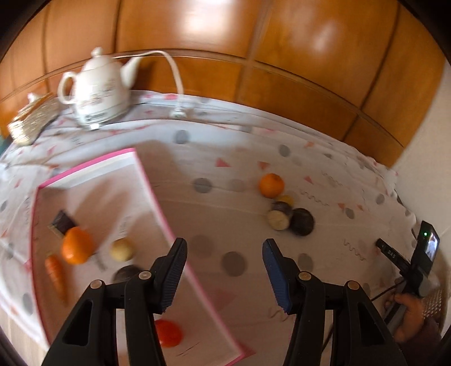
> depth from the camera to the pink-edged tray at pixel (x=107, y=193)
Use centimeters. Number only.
20.5
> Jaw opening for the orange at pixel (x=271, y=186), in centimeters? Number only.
3.9
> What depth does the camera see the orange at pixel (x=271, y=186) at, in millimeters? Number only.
251
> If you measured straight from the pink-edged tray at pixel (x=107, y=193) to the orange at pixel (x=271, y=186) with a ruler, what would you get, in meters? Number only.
0.241
